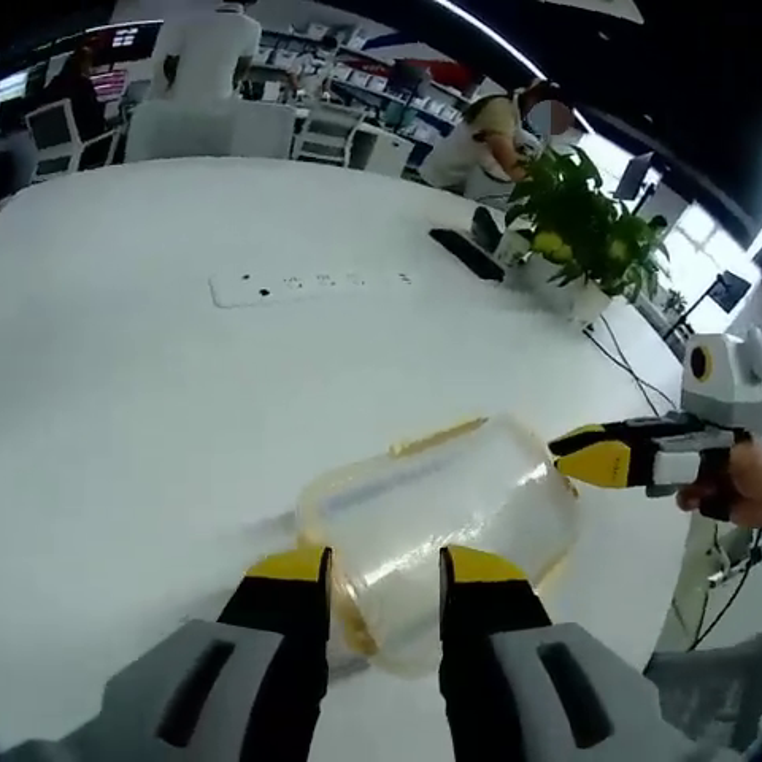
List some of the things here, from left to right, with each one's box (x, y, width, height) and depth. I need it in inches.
white power strip: [210, 271, 204, 39], 12.0 in
white office chair: [292, 103, 73, 64], 88.5 in
black rectangular object: [429, 229, 76, 54], 23.6 in
white office chair: [462, 165, 52, 45], 45.1 in
green potted plant: [506, 146, 161, 176], 19.1 in
black monitor: [613, 152, 41, 50], 51.3 in

